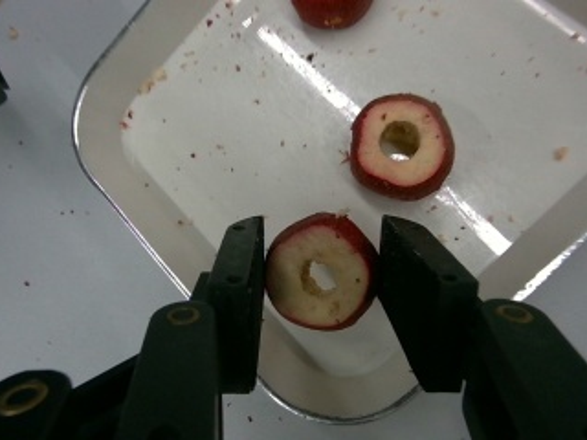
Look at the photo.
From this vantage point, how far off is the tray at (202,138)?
around 14.6 centimeters
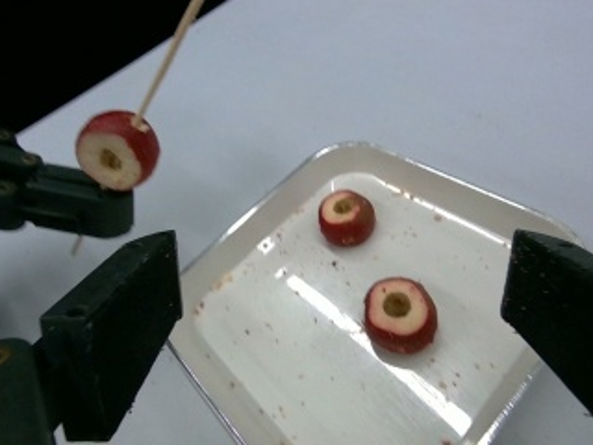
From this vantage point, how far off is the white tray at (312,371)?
around 17.4 centimeters
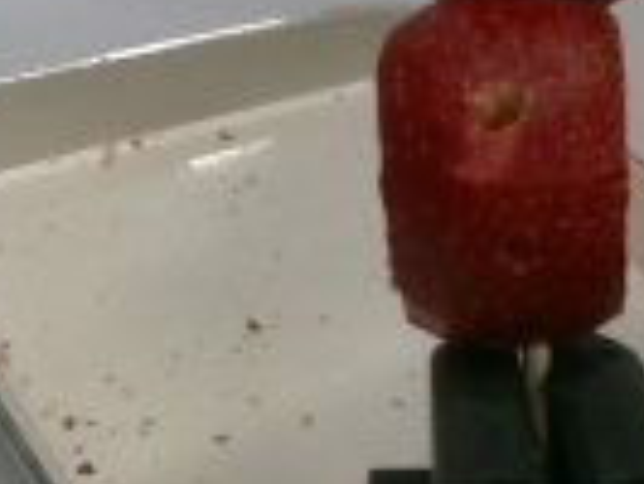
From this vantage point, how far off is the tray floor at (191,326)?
around 20.0 centimeters
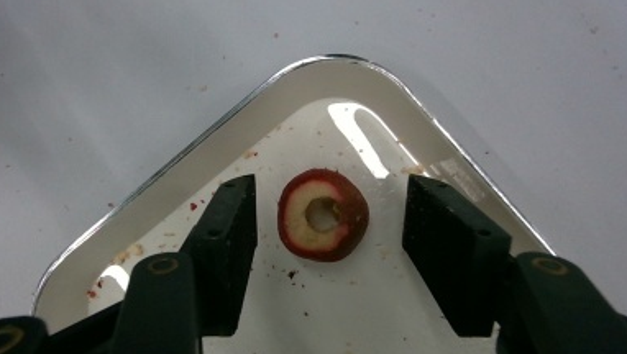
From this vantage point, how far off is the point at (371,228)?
around 12.3 centimeters
